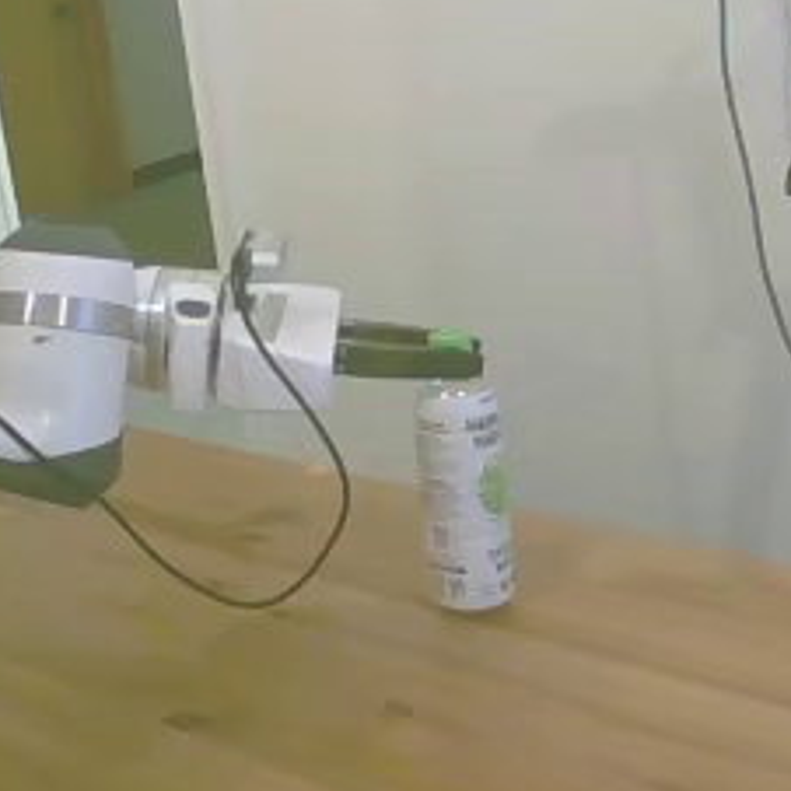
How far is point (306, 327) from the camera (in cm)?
92.9
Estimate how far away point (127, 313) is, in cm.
86.3
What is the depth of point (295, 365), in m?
0.86
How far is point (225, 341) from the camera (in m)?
0.87
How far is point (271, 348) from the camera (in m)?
0.86
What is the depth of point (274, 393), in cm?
86.6
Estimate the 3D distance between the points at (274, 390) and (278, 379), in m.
0.007
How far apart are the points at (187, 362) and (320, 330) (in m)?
0.10
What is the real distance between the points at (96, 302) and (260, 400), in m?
0.12
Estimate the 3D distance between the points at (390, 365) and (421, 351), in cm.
2.3
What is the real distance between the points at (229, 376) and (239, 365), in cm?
1.1
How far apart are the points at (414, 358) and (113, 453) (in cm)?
21.4
